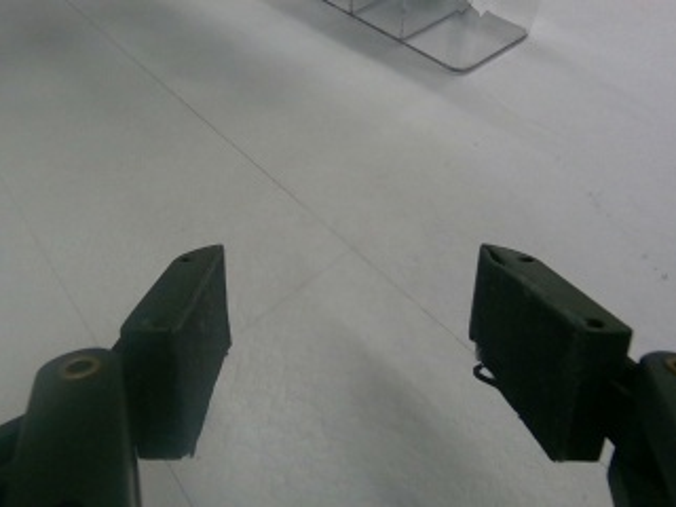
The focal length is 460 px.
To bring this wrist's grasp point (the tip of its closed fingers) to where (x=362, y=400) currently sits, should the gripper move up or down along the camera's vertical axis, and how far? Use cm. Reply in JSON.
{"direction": "down", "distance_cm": 3.9}

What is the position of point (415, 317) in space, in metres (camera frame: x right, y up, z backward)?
(0.026, -0.022, -0.158)

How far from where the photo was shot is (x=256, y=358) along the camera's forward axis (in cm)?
15.0

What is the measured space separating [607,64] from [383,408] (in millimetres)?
213

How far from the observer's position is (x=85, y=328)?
15.7 cm

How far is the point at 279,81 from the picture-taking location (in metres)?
0.24

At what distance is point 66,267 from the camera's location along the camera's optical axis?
0.566 feet

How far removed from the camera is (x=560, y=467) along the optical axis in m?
0.13

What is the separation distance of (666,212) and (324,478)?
16.1cm

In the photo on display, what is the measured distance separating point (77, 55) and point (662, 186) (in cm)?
30.6

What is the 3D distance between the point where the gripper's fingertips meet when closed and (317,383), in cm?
4.8

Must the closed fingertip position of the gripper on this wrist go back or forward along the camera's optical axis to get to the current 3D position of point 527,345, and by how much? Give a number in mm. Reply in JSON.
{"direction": "back", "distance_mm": 29}

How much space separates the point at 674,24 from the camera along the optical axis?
10.21 inches

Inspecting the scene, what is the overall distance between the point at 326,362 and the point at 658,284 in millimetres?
118

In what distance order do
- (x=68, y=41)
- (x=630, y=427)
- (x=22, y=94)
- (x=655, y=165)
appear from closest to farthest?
(x=630, y=427)
(x=655, y=165)
(x=22, y=94)
(x=68, y=41)

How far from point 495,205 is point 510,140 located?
4.1 centimetres

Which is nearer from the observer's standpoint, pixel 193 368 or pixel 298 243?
pixel 193 368

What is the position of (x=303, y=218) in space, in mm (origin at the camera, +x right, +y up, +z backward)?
(-14, 14, -185)

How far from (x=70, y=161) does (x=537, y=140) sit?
0.701ft

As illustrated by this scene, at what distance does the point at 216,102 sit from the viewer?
230 millimetres

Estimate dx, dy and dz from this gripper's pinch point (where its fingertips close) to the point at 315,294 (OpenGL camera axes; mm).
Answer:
(-10, -8, -51)

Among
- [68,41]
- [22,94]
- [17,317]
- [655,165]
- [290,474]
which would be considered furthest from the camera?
[68,41]

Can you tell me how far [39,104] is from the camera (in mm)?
234

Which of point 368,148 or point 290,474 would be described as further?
point 368,148

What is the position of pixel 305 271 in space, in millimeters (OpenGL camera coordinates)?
(-12, -7, -170)

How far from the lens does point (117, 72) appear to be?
24.9 centimetres

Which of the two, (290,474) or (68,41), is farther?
(68,41)
